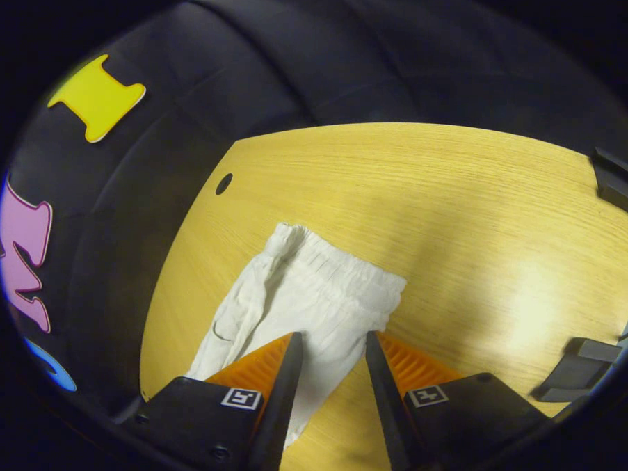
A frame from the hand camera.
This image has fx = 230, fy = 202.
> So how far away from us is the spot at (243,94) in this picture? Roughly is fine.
43 centimetres
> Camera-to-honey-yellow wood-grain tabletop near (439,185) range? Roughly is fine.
17 centimetres
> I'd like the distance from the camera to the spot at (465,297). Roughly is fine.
12 centimetres
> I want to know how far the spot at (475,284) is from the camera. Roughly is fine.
12 centimetres
